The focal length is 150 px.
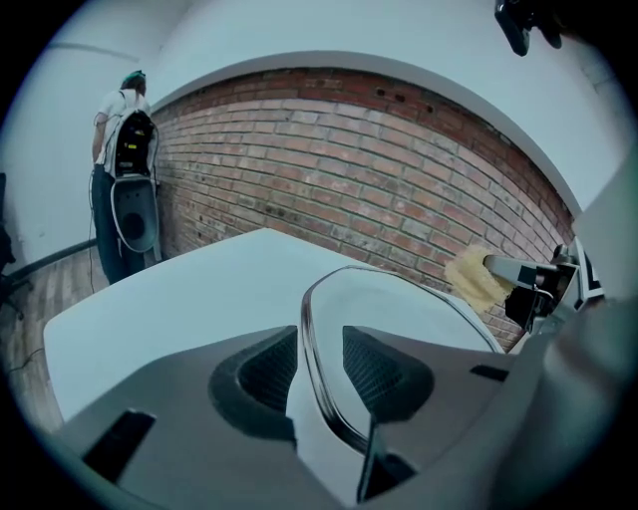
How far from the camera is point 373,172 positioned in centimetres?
48.3

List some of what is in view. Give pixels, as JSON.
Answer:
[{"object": "person", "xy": [106, 221]}]

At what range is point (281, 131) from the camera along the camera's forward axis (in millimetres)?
510

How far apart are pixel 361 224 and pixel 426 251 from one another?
0.904 feet

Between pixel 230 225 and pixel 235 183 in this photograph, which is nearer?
pixel 235 183

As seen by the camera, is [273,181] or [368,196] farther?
[273,181]

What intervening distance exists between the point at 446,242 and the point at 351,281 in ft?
1.463

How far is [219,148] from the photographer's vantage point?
0.595 m

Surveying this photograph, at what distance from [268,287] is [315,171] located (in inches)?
18.65

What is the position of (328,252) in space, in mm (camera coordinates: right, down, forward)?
(23, -5, 474)

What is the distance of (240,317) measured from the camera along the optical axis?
0.174 meters

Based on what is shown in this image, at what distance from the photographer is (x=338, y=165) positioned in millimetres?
505

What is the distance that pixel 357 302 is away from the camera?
27.8 centimetres

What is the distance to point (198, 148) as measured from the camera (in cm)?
62.5

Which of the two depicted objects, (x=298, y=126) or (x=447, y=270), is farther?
(x=298, y=126)

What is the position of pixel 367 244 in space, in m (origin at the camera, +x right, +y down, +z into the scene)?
(0.178, -0.036, 0.565)

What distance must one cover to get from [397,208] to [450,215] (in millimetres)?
211

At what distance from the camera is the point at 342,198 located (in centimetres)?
53.8
